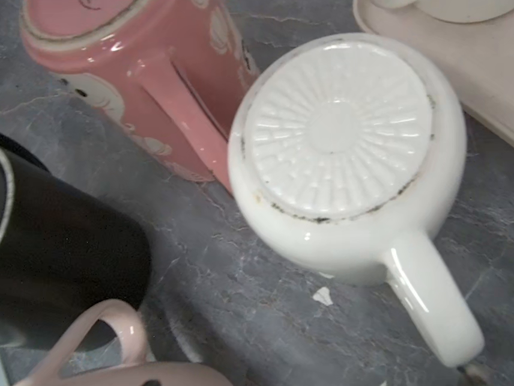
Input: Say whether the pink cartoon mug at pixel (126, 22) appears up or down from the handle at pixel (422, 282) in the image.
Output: Up
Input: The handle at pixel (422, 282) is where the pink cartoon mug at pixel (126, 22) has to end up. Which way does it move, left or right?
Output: Right
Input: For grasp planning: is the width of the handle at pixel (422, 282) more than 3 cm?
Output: No
